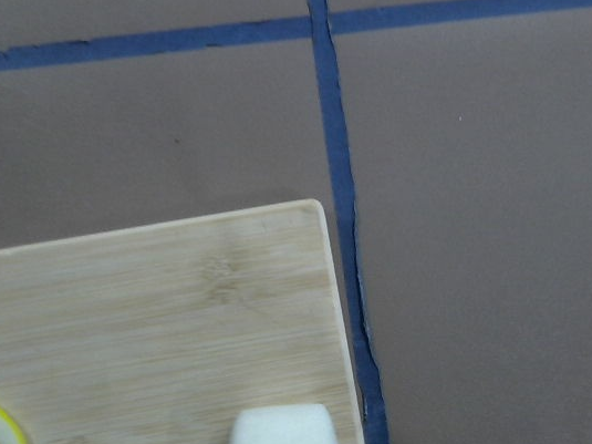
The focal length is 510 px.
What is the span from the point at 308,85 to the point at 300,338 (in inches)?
4.07

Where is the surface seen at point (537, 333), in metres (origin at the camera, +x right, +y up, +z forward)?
(0.100, -0.047, 0.213)

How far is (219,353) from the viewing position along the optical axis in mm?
194

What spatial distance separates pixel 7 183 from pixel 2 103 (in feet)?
0.108

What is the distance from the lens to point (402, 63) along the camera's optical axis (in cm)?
21.8

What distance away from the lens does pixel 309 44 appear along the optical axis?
0.217 meters

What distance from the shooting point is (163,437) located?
191 mm

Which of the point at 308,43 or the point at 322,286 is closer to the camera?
the point at 322,286

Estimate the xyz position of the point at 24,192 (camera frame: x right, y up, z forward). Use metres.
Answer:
(-0.109, 0.012, 0.208)

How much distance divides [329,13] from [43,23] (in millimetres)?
118

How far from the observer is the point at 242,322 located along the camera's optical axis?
0.639 ft

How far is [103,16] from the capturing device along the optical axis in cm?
21.3

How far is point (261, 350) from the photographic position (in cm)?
19.4

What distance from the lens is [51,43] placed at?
21.2 centimetres

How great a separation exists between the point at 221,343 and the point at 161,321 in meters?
0.024

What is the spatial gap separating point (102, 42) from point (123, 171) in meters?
0.055

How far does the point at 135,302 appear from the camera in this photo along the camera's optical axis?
0.635 ft

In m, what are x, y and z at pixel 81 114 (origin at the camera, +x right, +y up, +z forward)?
(-0.088, 0.044, 0.211)

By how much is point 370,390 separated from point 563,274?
95 millimetres
